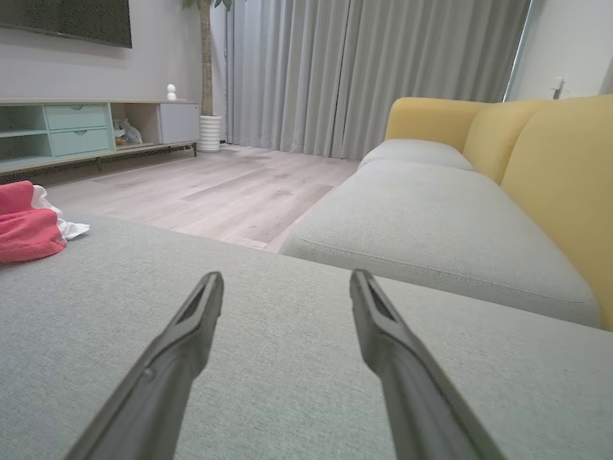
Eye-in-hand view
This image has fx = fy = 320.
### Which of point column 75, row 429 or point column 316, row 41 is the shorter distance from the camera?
point column 75, row 429

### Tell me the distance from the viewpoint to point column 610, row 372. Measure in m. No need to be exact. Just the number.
0.29

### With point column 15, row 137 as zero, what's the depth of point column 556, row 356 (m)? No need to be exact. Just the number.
-1.48

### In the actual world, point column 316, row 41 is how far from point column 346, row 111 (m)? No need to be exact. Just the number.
0.77

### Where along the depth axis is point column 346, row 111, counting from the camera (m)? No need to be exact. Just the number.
3.54

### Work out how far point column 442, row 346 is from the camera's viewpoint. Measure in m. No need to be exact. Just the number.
0.29

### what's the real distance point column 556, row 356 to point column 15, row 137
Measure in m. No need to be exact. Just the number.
2.58

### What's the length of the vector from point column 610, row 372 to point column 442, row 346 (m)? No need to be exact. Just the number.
0.16

